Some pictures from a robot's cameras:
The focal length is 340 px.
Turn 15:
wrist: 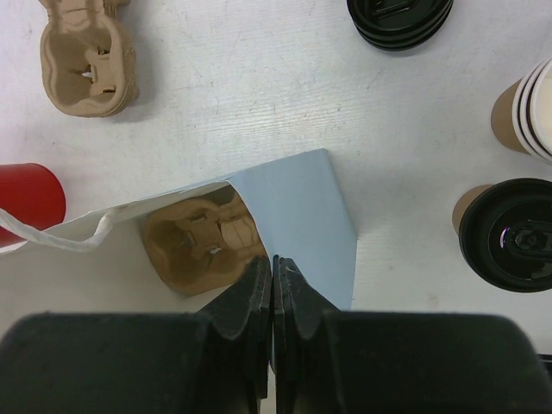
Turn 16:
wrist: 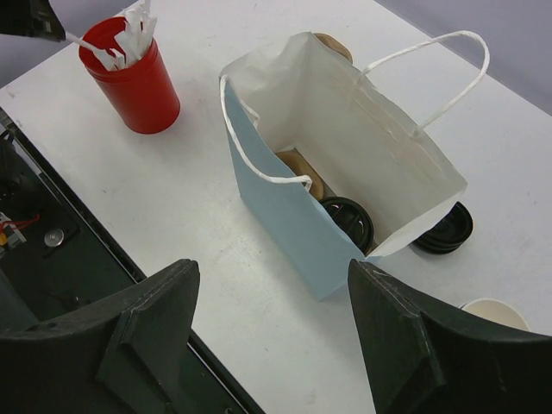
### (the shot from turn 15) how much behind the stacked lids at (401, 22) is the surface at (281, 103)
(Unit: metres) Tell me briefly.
0.076 meters, approximately.

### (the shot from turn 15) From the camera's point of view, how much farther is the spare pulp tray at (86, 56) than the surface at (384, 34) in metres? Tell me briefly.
Estimated 0.101 meters.

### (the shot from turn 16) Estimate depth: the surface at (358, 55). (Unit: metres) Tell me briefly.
I'd estimate 0.661 meters.

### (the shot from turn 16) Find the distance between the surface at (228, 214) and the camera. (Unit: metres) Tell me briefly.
0.546 meters.

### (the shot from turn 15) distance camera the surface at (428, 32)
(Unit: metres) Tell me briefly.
0.299 meters from the camera.

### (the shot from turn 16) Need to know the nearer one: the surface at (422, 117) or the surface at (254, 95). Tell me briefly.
It's the surface at (254, 95).

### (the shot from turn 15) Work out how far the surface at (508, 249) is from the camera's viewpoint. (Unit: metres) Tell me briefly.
About 0.248 meters.

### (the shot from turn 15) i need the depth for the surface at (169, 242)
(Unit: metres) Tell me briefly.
The depth is 0.385 meters.

